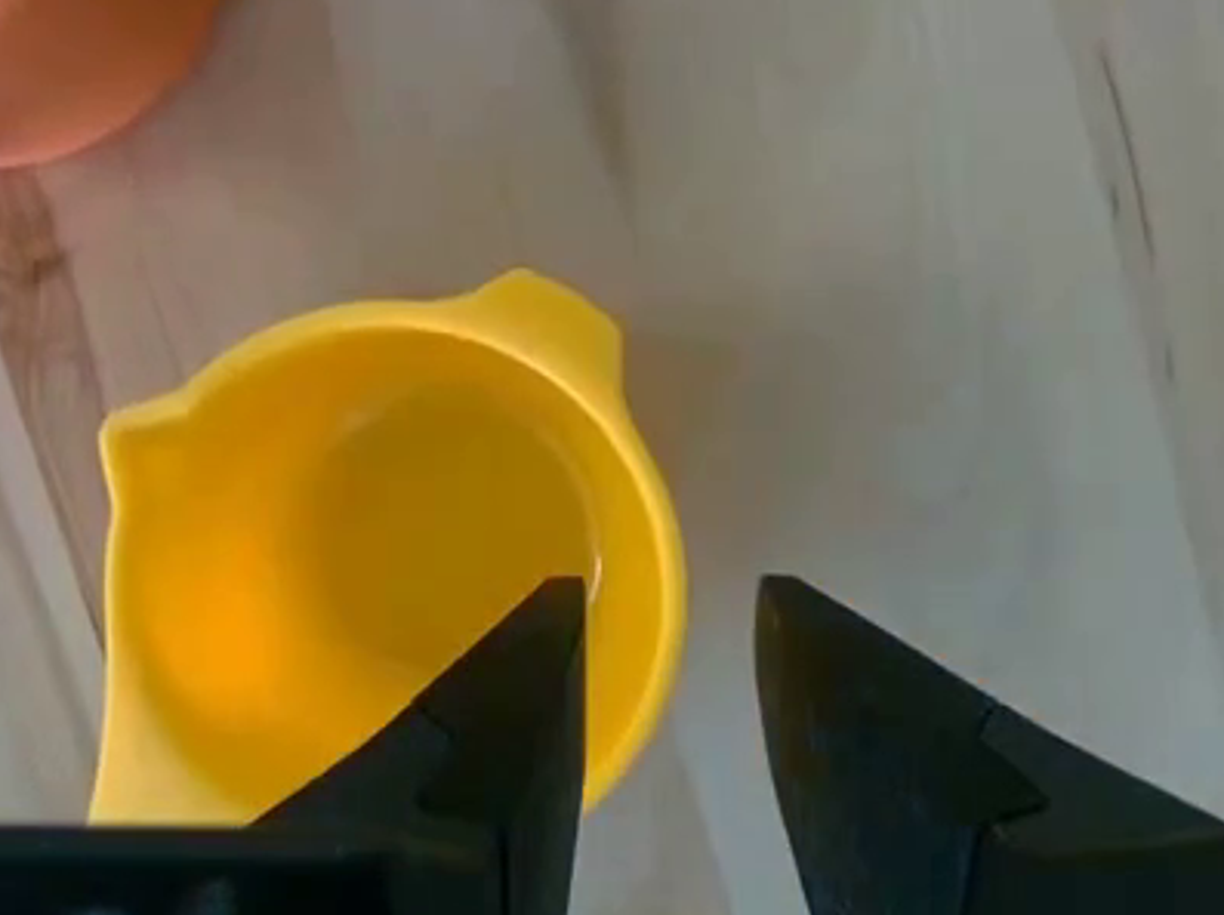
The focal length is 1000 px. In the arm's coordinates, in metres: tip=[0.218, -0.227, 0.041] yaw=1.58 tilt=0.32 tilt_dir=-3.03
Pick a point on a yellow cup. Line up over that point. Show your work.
Yellow cup: pixel (386, 469)
Going straight down, the gripper lands at: (664, 559)
Error right in the picture ≈ -0.044 m
Error up in the picture ≈ 0.014 m
Picture right, in the arm's axes = (cos(yaw), sin(yaw)) = (cos(1.58), sin(1.58)) = (-0.009, 1.000)
Picture up, in the arm's axes = (-sin(yaw), cos(yaw)) = (-1.000, -0.009)
Move = error right × picture right + error up × picture up = -0.044 × (-0.009, 1.000) + 0.014 × (-1.000, -0.009) = (-0.014, -0.044) m
New position = tip + move = (0.218, -0.227) + (-0.014, -0.044) = (0.204, -0.271) m
Distance to move = √((-0.014)² + (-0.044)²) = 0.046 m
Already lined up (within 0.02 m)? 0.046 ≥ 0.02, so no
